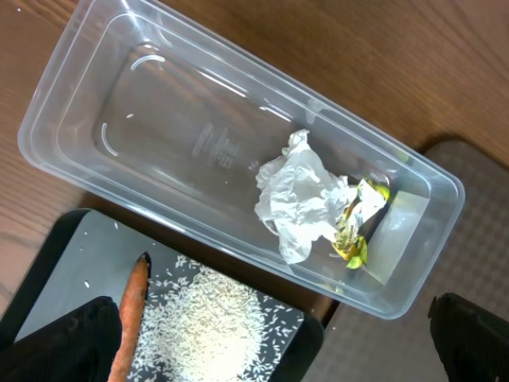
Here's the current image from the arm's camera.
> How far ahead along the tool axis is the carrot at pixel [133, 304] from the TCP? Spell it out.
seventeen centimetres
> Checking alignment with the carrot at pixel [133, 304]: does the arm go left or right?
left
